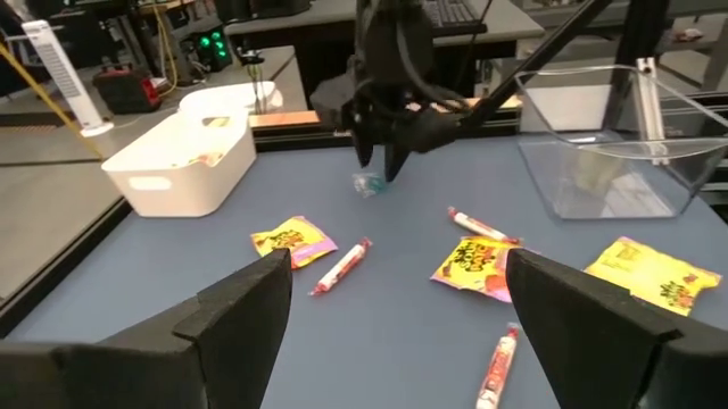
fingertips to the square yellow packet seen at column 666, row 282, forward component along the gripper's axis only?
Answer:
16.9 centimeters.
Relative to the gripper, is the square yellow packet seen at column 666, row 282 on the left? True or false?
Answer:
False.
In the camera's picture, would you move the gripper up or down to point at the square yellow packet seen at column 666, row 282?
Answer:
Down.
